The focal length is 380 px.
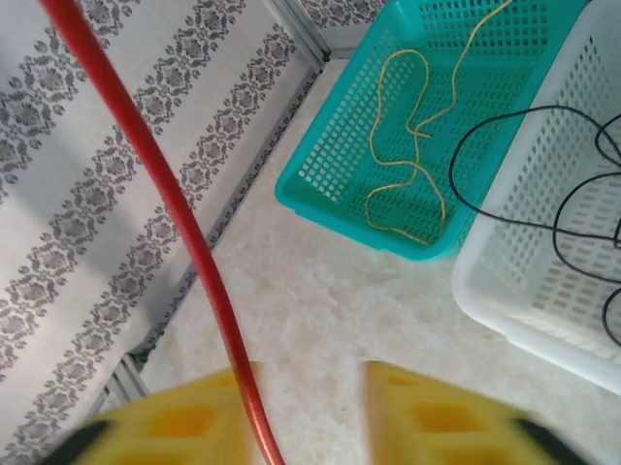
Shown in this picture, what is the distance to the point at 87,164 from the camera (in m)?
0.596

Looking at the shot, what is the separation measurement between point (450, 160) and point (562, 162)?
0.134 metres

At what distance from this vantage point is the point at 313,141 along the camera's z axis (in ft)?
1.718

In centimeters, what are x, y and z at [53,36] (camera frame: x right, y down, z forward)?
(-35.3, -27.5, 51.8)

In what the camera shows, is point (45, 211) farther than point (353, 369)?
Yes

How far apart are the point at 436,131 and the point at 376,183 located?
10.7cm

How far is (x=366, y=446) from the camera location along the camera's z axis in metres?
0.414

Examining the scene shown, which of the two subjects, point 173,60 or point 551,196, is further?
point 173,60

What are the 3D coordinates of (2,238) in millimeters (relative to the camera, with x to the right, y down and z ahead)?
(-451, 3, 552)

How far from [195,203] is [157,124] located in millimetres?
164

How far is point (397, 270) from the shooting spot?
48.0 cm

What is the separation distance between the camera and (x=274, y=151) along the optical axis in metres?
0.733

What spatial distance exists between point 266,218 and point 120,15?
0.377 m

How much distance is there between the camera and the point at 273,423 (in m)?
0.491

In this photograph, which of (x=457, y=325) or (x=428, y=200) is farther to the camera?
(x=428, y=200)

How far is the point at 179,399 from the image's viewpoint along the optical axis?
0.233 ft

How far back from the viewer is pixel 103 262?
25.96 inches
